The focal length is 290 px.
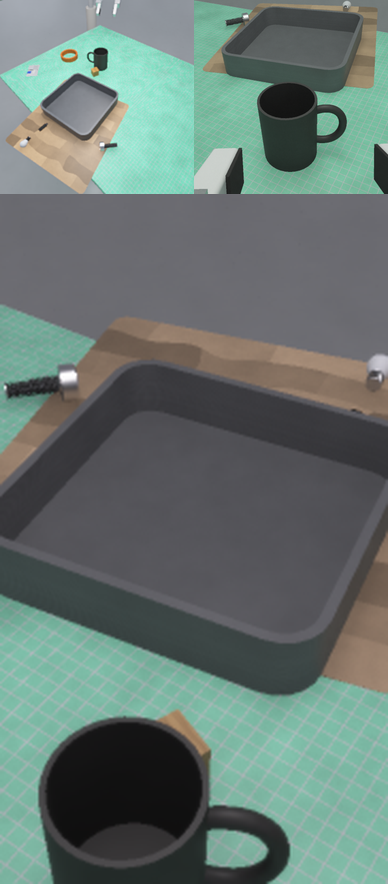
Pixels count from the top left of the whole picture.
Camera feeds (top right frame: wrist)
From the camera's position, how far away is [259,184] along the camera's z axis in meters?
0.357

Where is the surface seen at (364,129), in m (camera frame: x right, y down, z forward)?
(0.106, 0.047, 0.422)

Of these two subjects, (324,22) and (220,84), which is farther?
(324,22)

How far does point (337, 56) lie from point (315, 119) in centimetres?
26.3

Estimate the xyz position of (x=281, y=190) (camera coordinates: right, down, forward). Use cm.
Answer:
(-1.2, 11.3, 34.9)

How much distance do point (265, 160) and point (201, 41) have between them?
0.393 metres

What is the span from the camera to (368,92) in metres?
0.489

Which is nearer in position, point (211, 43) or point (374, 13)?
point (211, 43)

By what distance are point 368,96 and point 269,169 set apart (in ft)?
0.686

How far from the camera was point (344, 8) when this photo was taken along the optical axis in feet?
2.399

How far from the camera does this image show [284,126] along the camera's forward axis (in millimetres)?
319

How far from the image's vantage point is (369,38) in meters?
0.633

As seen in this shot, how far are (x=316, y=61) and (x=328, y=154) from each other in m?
0.230

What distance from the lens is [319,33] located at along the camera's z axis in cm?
65.5

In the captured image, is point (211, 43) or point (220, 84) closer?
point (220, 84)

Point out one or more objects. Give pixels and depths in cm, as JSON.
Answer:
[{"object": "tray", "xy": [296, 45], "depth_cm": 61.8}, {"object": "mug", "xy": [295, 133], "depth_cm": 32.8}, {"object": "bolt", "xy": [238, 20], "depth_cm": 70.1}, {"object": "bulb", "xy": [346, 6], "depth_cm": 73.4}]

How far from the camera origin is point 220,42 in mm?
656

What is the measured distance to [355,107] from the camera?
0.461 metres
